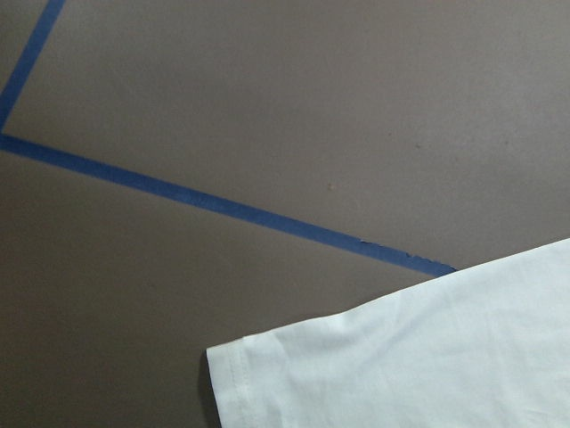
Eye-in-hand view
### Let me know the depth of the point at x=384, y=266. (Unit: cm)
Measured from the camera, the point at x=384, y=266 is 26.0 cm away.

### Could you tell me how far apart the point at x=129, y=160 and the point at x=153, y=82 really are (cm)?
The vector from the point at x=129, y=160 to the point at x=153, y=82 has a length of 5.5 cm.

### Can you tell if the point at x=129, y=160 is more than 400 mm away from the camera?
No

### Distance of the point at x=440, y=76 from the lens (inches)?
The distance from the camera to the point at x=440, y=76 is 11.8 in.

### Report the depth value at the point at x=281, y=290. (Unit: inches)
The point at x=281, y=290 has a depth from the camera of 9.7 in.

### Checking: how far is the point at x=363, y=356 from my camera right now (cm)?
The point at x=363, y=356 sits 24.3 cm from the camera.

